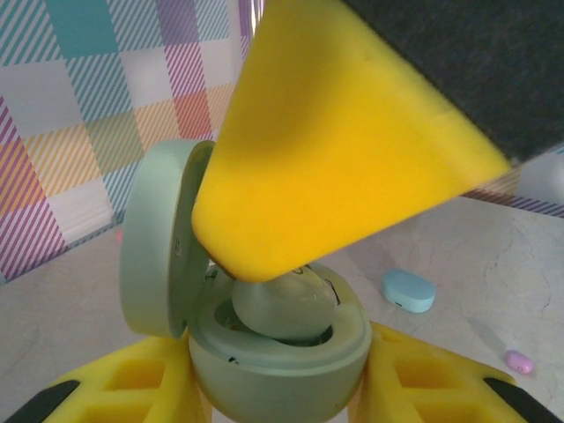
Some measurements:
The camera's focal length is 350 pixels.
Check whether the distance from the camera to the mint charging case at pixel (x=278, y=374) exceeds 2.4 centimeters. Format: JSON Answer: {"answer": true}
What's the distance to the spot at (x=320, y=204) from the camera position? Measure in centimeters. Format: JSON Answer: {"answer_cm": 4.4}
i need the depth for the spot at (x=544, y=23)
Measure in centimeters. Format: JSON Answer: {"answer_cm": 3.5}
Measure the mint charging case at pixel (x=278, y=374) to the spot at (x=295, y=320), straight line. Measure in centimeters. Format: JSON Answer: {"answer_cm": 1.0}
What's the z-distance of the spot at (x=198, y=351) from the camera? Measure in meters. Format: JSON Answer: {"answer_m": 0.060}
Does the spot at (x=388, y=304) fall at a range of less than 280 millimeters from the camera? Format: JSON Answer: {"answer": false}
